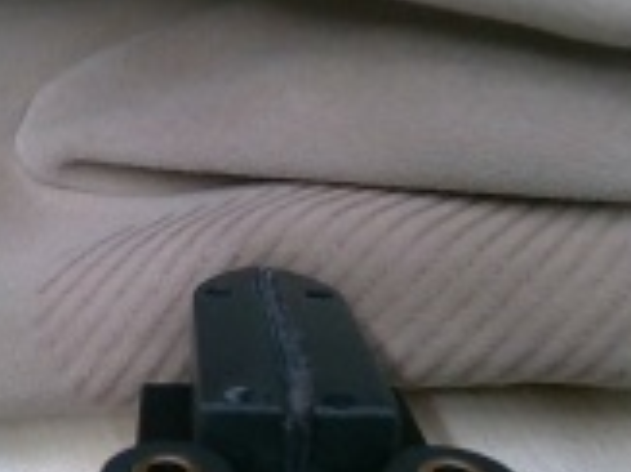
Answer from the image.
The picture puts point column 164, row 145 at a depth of 11.2 cm.
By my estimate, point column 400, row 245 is 10.2 cm from the camera.
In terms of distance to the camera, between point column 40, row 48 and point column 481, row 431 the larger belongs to point column 40, row 48.
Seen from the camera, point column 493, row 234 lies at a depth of 10.3 cm.
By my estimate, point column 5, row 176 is 11.5 cm from the camera.
